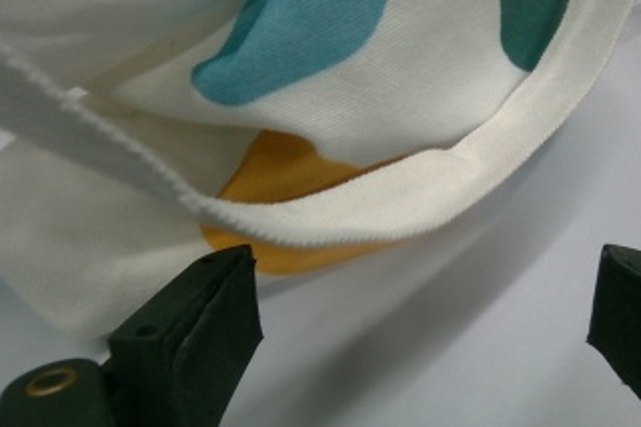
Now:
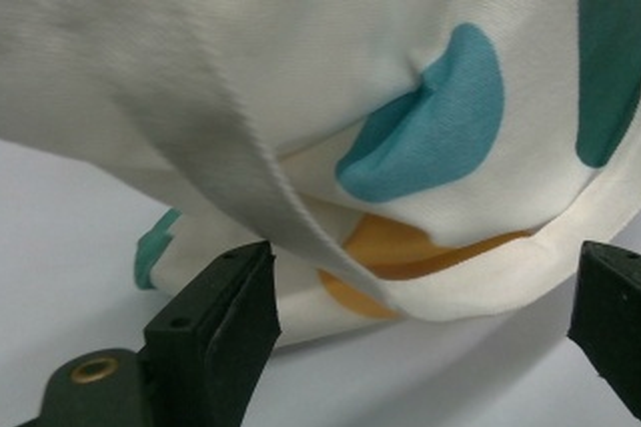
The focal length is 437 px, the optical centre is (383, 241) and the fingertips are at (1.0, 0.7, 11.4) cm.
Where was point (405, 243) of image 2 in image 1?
[292, 165]
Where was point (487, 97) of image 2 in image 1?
out of view
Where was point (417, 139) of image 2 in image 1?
[281, 4]
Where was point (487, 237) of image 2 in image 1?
[397, 153]
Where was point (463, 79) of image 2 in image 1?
out of view
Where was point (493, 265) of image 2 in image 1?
[396, 182]
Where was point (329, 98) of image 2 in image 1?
out of view
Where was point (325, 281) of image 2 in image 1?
[208, 234]
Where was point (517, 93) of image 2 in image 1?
out of view
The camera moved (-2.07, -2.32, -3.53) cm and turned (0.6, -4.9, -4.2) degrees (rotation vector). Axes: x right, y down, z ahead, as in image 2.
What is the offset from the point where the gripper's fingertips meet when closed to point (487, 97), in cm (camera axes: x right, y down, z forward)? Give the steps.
Same point in image 1: out of view, so can't triangulate
Depth ≈ 13.4 cm
Right of the camera = (x - centre x) · depth / focal length = (487 - 383) · 13.4 / 437 = 3.2 cm
Down from the camera = (y - centre y) · depth / focal length = (97 - 241) · 13.4 / 437 = -4.4 cm
Offset = (right, down, depth) - fingertips = (3.2, -4.4, 13.4) - (1.0, 0.7, 11.4) = (2.2, -5.1, 2.0) cm
Between the fingers? no
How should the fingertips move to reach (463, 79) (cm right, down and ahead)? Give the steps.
Same point in image 1: out of view, so can't triangulate
Depth ≈ 12.7 cm
Right of the camera = (x - centre x) · depth / focal length = (463 - 383) · 12.7 / 437 = 2.3 cm
Down from the camera = (y - centre y) · depth / focal length = (79 - 241) · 12.7 / 437 = -4.7 cm
Offset = (right, down, depth) - fingertips = (2.3, -4.7, 12.7) - (1.0, 0.7, 11.4) = (1.3, -5.4, 1.3) cm
Between the fingers? no
